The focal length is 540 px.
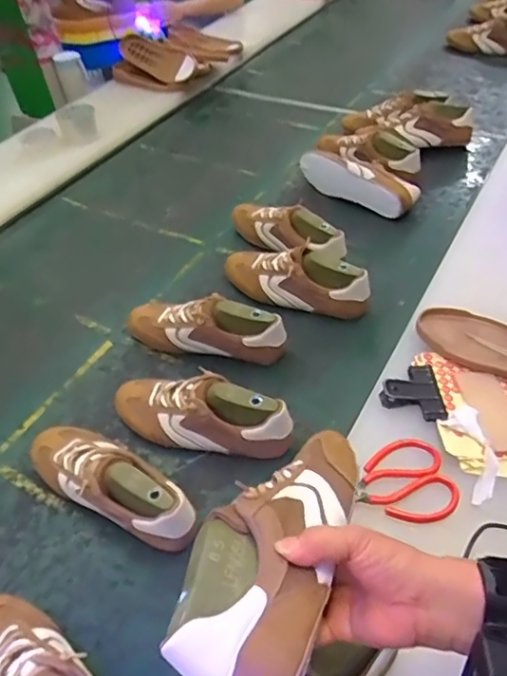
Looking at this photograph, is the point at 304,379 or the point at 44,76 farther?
the point at 44,76

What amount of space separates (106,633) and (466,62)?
5.724 ft

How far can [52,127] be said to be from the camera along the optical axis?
1332 millimetres

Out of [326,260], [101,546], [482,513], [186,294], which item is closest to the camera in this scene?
[482,513]

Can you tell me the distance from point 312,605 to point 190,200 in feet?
3.572

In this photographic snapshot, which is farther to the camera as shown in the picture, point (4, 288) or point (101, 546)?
point (4, 288)

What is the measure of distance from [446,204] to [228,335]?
593mm

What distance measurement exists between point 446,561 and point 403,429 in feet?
1.089

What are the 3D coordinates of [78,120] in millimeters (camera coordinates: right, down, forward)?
(-435, -543, 1354)

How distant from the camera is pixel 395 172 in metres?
1.133

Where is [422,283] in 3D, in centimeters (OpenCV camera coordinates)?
(29.8, -9.6, 94.0)

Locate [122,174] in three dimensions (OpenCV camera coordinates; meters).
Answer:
(-0.325, -0.408, 1.353)

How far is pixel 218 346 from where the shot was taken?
0.849 m

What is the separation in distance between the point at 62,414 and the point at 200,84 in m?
1.190

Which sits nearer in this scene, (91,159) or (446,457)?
(446,457)

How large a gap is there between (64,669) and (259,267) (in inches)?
25.14

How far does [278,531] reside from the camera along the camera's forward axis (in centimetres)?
39.0

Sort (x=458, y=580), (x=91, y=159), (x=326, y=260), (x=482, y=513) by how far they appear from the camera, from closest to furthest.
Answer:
(x=458, y=580)
(x=482, y=513)
(x=326, y=260)
(x=91, y=159)

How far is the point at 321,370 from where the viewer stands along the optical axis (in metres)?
0.886

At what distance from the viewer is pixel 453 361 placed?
2.438 feet

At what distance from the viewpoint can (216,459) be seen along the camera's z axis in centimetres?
75.7

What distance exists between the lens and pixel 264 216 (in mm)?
1031

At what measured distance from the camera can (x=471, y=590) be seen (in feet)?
1.152
